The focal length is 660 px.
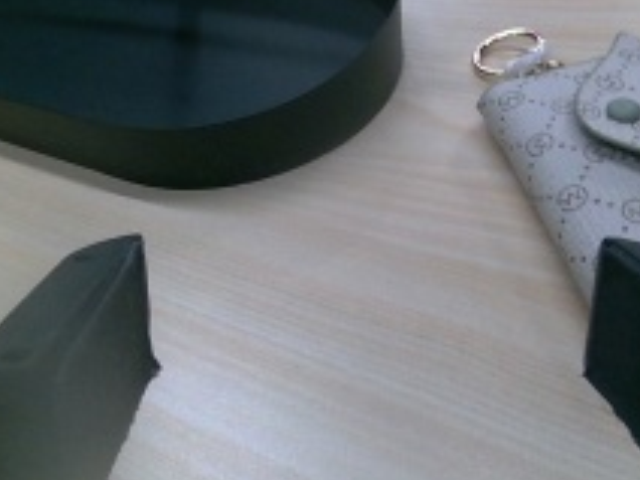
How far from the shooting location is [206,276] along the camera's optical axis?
0.704ft

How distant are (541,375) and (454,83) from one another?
0.133 metres

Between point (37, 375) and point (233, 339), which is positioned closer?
point (37, 375)

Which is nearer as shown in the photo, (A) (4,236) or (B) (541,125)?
(B) (541,125)

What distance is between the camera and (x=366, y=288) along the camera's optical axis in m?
0.201

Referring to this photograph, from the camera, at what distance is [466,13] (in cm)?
29.7

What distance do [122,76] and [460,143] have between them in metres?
0.159

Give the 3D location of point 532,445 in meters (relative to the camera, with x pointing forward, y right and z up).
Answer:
(0.163, 0.053, -0.051)

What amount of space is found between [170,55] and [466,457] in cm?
22.5

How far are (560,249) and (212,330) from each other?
10.5cm

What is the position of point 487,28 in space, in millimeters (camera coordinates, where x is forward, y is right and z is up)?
(286, 73, 92)

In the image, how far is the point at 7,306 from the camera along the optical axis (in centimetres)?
21.8

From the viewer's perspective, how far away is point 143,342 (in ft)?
0.321

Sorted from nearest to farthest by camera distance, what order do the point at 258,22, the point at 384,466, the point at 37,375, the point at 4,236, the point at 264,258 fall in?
the point at 37,375, the point at 384,466, the point at 264,258, the point at 4,236, the point at 258,22

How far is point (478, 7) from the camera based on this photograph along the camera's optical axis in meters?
0.298

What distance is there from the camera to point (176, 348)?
197mm

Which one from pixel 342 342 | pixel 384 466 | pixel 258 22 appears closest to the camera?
pixel 384 466

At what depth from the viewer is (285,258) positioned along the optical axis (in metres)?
0.214

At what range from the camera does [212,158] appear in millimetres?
231

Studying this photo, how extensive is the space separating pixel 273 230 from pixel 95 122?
0.250 feet

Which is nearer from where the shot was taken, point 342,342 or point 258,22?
point 342,342

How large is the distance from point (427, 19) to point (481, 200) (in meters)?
0.118

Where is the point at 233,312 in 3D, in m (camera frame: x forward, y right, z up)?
(0.203, -0.027, -0.022)
